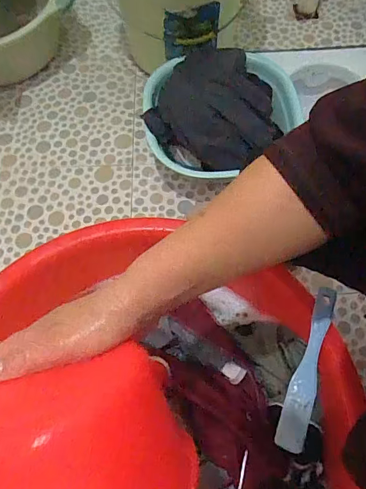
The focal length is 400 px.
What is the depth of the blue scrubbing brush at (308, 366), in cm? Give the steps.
Opposite edges: (330, 288), (287, 451)
Physical span parallel to the image plane ≈ 22.3 cm
Span in the image = √((330 - 287)² + (451 - 288)²) = 169 px
Depth = focal length · physical span / span in the image = 400 · 22.3 / 169 = 52.8 cm
